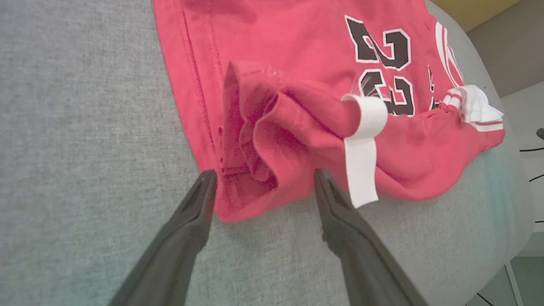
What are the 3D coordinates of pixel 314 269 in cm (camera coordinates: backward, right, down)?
(-15.4, 2.7, 7.3)

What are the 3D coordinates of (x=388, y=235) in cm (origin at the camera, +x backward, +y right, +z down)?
(-19.8, 9.3, 6.6)

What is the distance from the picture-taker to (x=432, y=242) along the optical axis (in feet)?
0.759

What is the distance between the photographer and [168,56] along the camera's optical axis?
0.135 metres

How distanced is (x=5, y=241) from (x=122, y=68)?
8.8 cm

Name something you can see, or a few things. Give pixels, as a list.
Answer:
- white tag [361, 161]

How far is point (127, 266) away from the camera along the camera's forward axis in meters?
0.104

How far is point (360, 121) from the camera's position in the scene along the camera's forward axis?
11.4 centimetres

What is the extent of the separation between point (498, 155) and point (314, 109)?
0.441 meters

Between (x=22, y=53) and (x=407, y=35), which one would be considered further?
(x=407, y=35)

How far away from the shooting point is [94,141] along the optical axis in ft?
0.355

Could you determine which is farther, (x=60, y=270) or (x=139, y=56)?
(x=139, y=56)

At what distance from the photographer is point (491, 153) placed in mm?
375

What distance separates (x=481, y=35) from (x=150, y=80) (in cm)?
101.9

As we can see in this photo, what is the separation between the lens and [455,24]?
0.548 meters

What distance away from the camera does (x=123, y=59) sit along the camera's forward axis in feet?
0.409

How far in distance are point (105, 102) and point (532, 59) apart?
41.63 inches

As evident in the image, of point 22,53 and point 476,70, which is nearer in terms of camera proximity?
point 22,53
